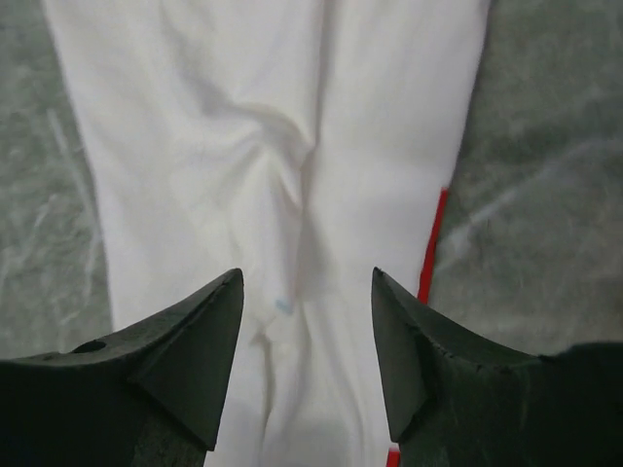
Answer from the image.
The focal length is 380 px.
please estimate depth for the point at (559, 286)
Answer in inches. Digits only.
8.3

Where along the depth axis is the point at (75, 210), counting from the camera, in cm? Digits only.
29.4

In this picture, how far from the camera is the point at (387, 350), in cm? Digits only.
11.3

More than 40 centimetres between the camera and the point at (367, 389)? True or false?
false

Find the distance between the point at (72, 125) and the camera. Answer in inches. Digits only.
10.5

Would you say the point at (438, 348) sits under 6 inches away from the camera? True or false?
true

